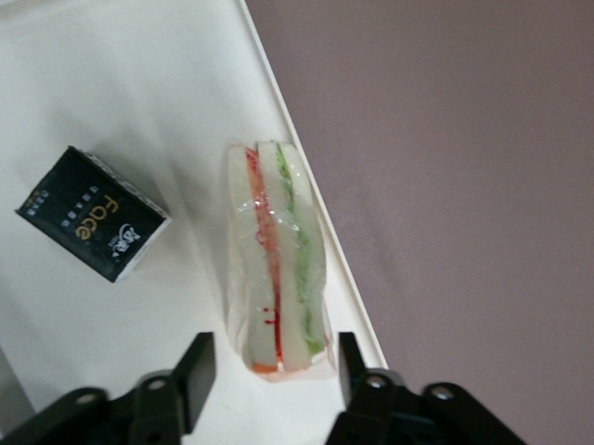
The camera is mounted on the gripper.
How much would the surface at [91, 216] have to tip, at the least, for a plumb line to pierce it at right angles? Approximately 1°
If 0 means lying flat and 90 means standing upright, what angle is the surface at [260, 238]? Approximately 43°
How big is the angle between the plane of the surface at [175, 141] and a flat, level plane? Approximately 0°
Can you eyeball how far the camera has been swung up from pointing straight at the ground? Approximately 7°
